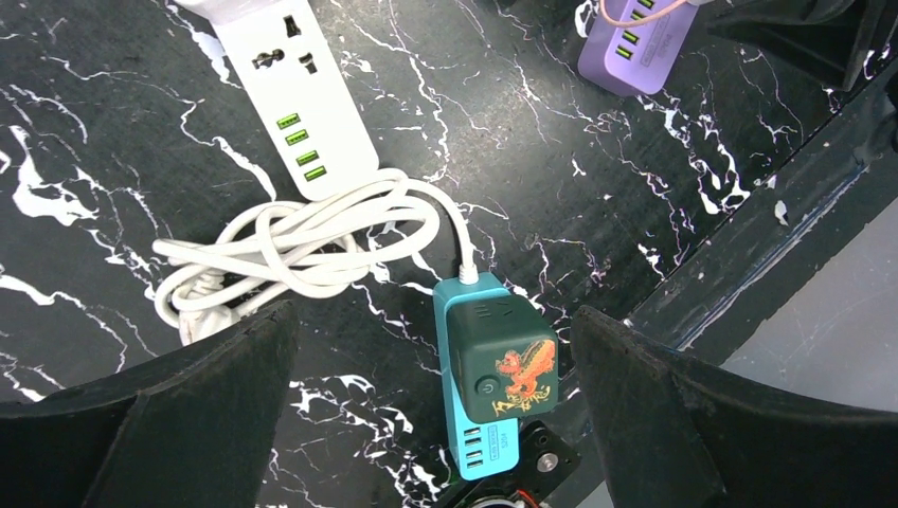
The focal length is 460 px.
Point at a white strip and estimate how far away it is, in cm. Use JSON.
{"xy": [302, 96], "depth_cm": 24.5}
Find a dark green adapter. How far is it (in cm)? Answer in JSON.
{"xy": [498, 365], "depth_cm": 25.6}
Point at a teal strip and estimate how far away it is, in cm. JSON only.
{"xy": [465, 435], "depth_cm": 34.4}
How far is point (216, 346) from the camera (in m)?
0.102
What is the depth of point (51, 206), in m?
0.257
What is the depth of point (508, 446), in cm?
35.5
